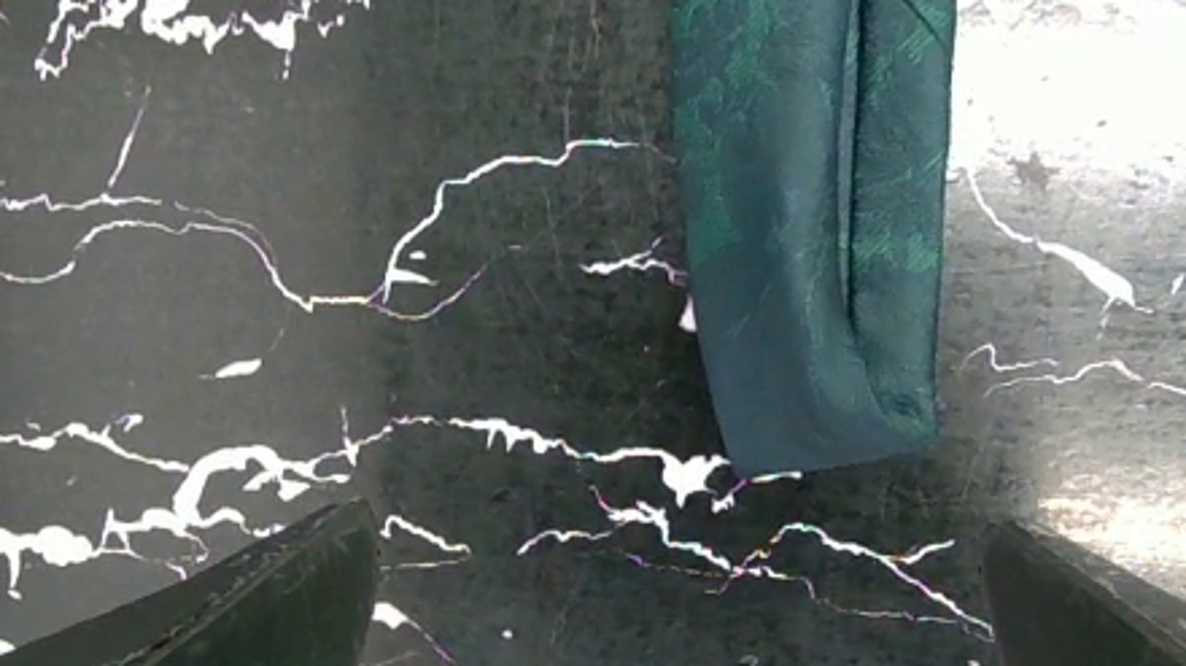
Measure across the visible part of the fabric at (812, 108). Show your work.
Actual size ≈ 4.7 cm
Edges: (675, 102), (947, 114)
Size in the image = √((947 - 675)² + (114 - 102)²) = 272 px
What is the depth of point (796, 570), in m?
0.205
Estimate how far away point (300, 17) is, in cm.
20.1
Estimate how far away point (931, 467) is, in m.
0.198
